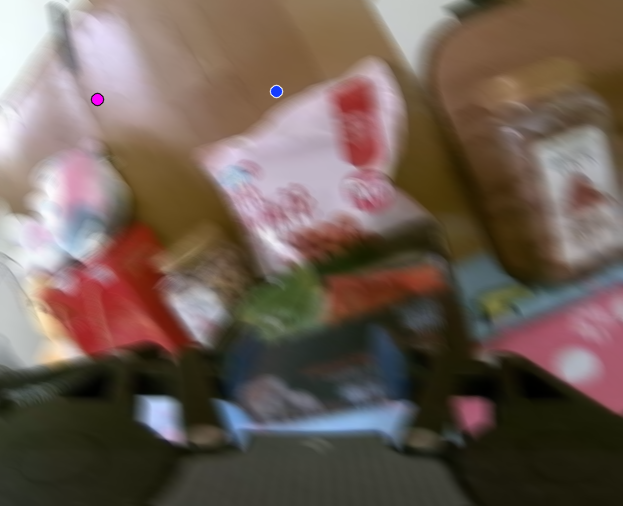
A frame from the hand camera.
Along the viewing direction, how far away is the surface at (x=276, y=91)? 38.1 cm
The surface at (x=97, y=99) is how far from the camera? 41.9 cm
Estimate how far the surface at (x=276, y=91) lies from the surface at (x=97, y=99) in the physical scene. 27.0 cm
